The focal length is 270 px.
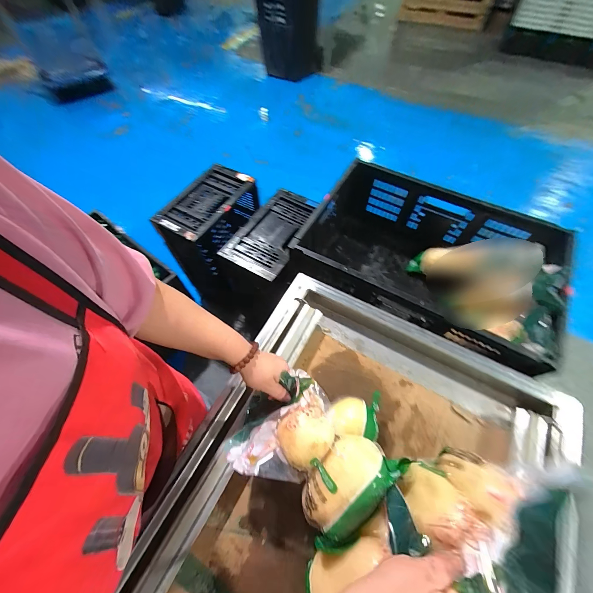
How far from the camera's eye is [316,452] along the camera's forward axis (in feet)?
1.246

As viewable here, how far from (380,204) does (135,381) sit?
0.852m

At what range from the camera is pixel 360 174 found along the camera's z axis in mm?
835

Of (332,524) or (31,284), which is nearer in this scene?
(31,284)

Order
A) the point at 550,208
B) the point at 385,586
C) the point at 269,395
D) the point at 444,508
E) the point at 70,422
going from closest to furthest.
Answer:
the point at 70,422 < the point at 385,586 < the point at 444,508 < the point at 269,395 < the point at 550,208

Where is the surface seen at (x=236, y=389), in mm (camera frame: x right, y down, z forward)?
(-114, 178, 513)

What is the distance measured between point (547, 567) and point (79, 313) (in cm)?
46.9

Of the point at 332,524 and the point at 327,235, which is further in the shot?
the point at 327,235

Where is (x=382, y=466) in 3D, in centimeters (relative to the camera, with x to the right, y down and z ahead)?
(12.1, 23.9, 37.8)

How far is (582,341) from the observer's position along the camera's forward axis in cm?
138.8

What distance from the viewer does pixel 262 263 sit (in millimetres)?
933

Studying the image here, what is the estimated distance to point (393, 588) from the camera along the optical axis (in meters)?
0.258

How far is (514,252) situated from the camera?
0.685m

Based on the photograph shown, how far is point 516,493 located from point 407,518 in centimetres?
13.2

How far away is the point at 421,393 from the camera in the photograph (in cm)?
55.3

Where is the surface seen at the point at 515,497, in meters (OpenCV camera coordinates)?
(0.238, 0.219, 0.292)

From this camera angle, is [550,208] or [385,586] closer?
[385,586]

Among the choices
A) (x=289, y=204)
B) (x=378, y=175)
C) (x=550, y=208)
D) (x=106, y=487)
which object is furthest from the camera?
(x=550, y=208)

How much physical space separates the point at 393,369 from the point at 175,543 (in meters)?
0.480

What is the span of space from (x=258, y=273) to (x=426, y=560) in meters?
0.760

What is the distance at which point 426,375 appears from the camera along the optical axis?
0.569 metres

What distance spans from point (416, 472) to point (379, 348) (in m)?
0.252

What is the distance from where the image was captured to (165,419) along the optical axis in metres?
0.466
